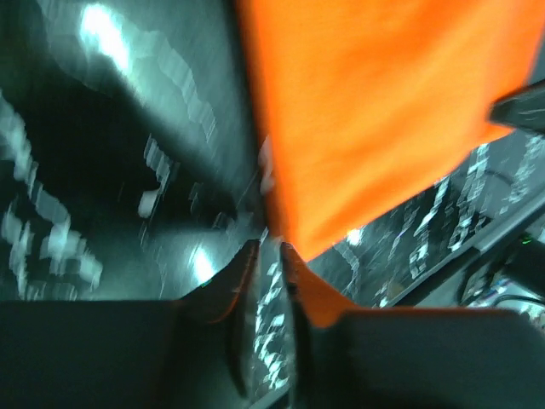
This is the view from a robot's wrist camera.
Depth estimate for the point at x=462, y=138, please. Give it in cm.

21.9

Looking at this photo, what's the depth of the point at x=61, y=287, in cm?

12.1

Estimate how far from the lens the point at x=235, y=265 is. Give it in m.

0.109

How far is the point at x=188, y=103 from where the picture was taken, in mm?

116

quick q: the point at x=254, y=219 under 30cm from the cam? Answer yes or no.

yes

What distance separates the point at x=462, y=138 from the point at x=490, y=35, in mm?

61

